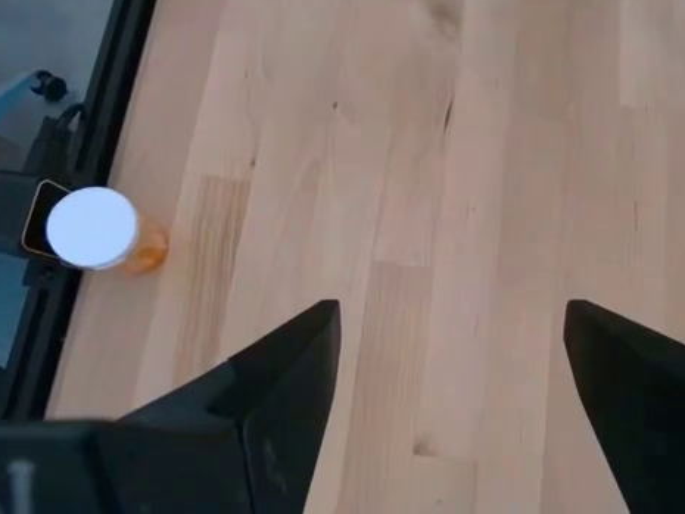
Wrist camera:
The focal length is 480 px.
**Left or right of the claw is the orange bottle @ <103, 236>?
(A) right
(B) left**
B

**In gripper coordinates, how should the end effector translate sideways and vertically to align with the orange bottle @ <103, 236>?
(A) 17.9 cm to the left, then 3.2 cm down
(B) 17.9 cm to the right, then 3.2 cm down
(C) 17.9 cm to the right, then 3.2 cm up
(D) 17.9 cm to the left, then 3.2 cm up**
A

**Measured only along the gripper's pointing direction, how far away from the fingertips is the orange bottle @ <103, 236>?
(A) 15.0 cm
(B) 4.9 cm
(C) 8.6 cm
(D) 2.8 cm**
A

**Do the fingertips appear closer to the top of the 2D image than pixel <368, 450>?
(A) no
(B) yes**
B

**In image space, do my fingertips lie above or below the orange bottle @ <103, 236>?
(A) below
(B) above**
A

